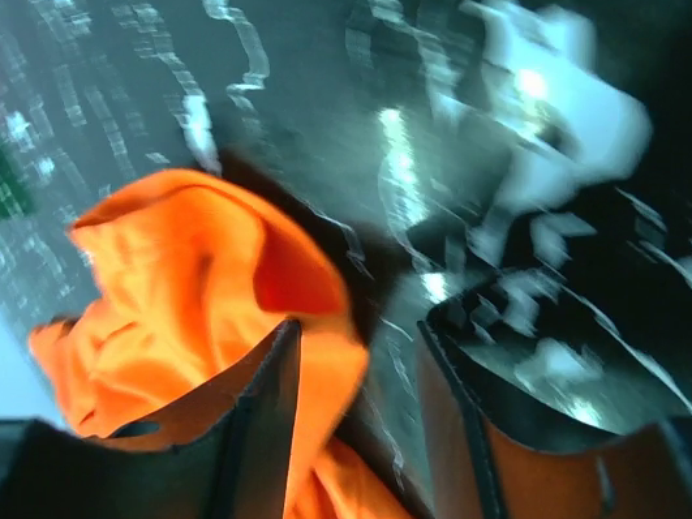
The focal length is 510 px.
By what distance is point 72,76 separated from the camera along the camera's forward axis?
0.750 feet

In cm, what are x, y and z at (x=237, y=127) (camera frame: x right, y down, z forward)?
(-3.5, -4.2, 16.5)

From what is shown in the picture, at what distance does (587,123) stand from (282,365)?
0.077m

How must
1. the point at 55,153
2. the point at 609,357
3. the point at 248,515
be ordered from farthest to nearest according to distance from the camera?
the point at 55,153
the point at 609,357
the point at 248,515

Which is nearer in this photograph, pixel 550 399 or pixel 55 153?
pixel 550 399

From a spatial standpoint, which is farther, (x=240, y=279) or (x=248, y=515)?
(x=240, y=279)

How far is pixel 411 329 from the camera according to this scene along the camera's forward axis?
15.4 cm

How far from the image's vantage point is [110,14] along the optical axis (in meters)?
0.185

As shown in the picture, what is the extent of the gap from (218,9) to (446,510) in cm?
14.0

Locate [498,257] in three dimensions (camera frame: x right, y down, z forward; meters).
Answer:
(0.036, 0.000, 0.121)

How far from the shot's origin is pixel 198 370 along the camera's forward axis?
218 mm

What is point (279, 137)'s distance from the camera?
0.154 m

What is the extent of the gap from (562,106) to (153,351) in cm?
26.9

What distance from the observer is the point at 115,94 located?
0.688 feet

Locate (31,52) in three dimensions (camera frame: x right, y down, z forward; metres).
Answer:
(-0.149, -0.098, 0.246)

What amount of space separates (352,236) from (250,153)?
1.79 inches

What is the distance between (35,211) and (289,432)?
33.5 centimetres

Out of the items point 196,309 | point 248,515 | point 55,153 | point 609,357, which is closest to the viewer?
point 248,515

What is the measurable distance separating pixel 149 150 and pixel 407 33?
14.0 centimetres

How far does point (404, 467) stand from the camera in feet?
0.640

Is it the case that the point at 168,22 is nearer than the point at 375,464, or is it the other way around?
the point at 168,22

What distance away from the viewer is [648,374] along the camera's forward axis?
0.108 m

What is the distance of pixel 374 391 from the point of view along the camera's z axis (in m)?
0.183
